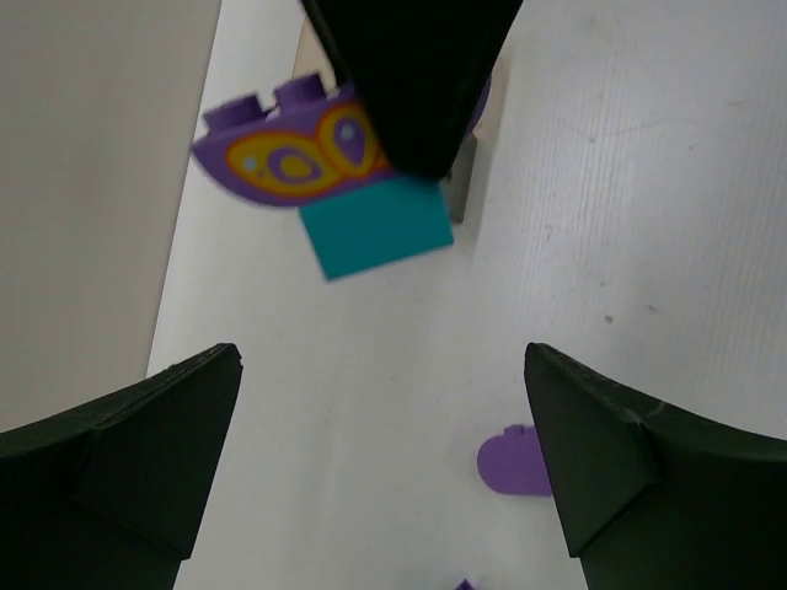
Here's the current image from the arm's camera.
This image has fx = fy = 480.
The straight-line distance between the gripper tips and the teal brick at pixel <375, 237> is 4.9 cm.
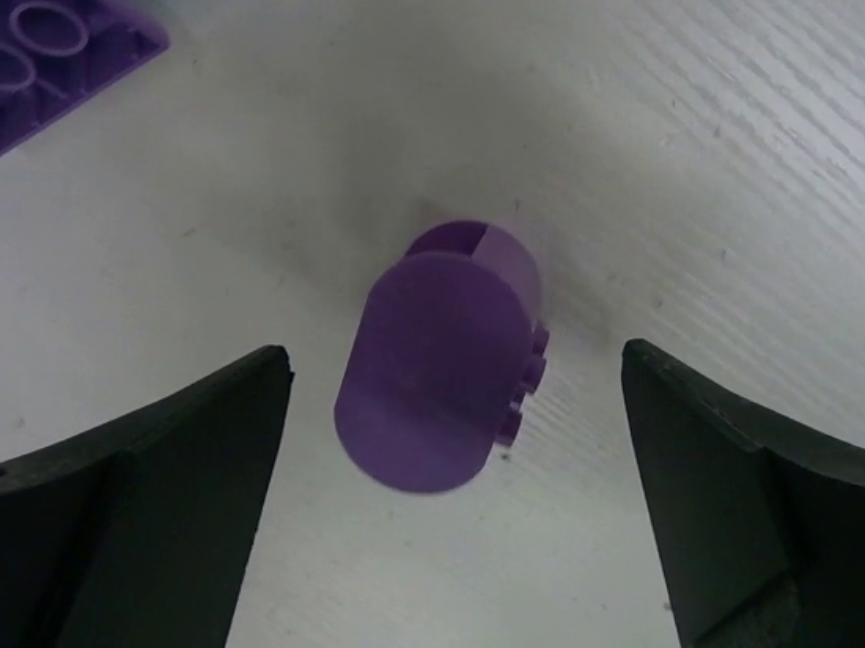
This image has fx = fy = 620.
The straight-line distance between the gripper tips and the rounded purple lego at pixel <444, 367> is 1.3 cm.
